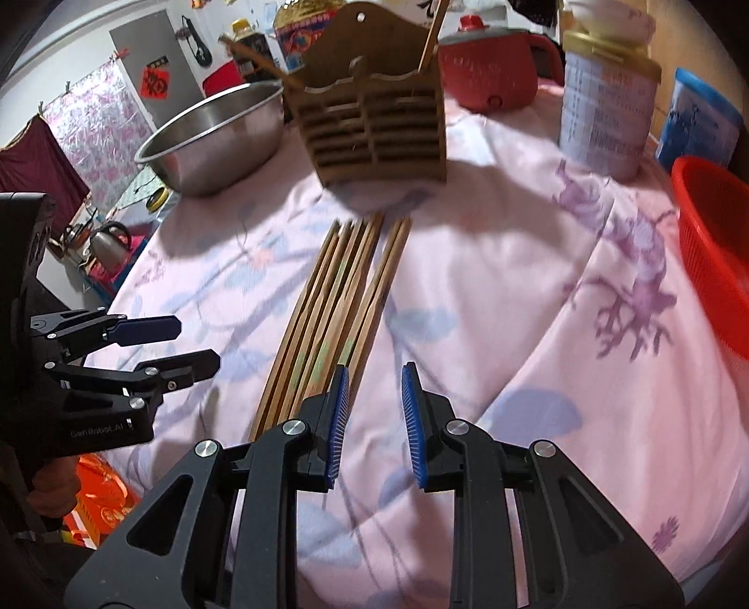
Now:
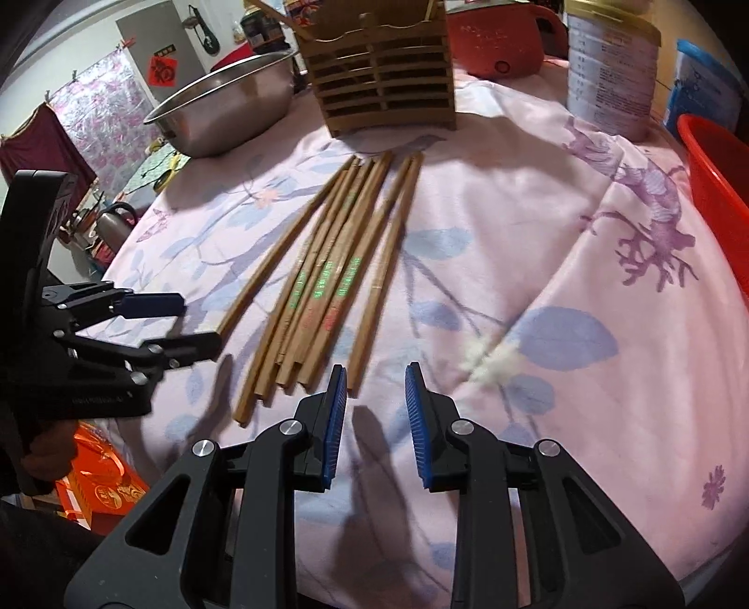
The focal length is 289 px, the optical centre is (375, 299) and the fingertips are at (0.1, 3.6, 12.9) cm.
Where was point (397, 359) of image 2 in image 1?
[386, 437]
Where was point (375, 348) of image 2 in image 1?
[367, 426]
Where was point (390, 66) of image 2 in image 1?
[381, 118]
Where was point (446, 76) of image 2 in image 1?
[437, 128]
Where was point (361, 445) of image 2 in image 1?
[357, 504]
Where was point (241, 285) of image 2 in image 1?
[243, 357]
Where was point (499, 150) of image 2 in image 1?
[488, 209]
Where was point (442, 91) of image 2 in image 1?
[433, 145]
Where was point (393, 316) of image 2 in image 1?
[383, 399]
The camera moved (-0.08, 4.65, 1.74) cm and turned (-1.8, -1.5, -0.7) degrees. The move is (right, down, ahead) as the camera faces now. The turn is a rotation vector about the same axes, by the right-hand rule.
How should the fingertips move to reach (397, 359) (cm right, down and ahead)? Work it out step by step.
Match in image 1: (386, 437)
Lens distortion: too large to triangulate
Depth ≈ 14.0 cm
Right of the camera = (x − centre x) × depth ÷ focal length = (397 − 375) × 14.0 ÷ 289 = 1.1 cm
Down from the camera = (y − centre y) × depth ÷ focal length = (359 − 299) × 14.0 ÷ 289 = 2.9 cm
Offset = (right, down, depth) − fingertips = (1.1, 2.9, 14.0) − (0.1, 3.6, 12.9) = (1.0, -0.7, 1.1) cm
Between the fingers? maybe
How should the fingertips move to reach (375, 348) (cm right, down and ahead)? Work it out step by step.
Match in image 1: (367, 426)
Lens distortion: too large to triangulate
Depth ≈ 14.6 cm
Right of the camera = (x − centre x) × depth ÷ focal length = (375 − 375) × 14.6 ÷ 289 = 0.0 cm
Down from the camera = (y − centre y) × depth ÷ focal length = (348 − 299) × 14.6 ÷ 289 = 2.5 cm
Offset = (right, down, depth) − fingertips = (0.0, 2.5, 14.6) − (0.1, 3.6, 12.9) = (-0.1, -1.1, 1.7) cm
Between the fingers? no
